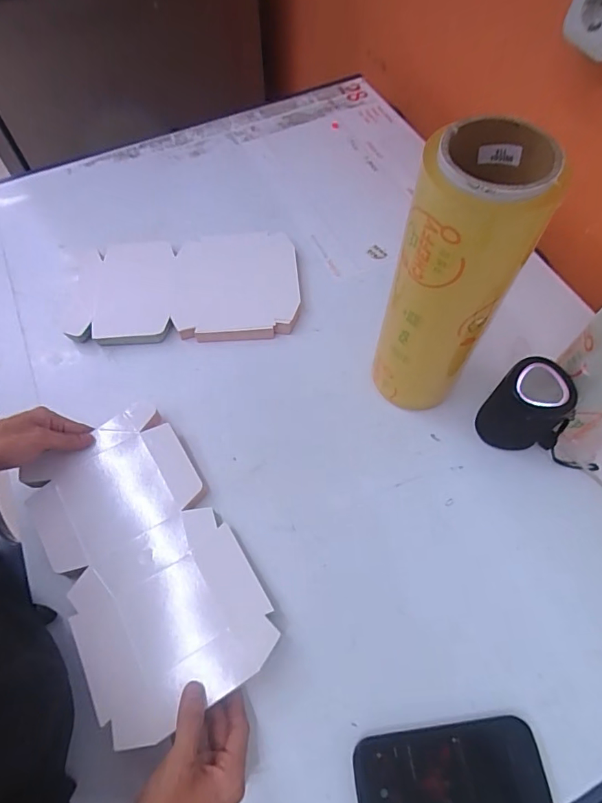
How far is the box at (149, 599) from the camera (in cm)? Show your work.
Opposite edges: (28, 465), (173, 733)
Physical size ~ 32.7 cm
Size in the image = sqrt((173 - 28)**2 + (733 - 465)**2) = 305 px
Focal length ~ 460 px
Distance = focal length * physical size / size in the image = 460 * 32.7 / 305 = 49.3 cm
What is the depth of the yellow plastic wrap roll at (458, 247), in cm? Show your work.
Opposite edges: (505, 117), (434, 407)
Physical size ~ 30.9 cm
Size in the image = sqrt((505 - 434)**2 + (407 - 117)**2) = 299 px
Distance = focal length * physical size / size in the image = 460 * 30.9 / 299 = 47.5 cm
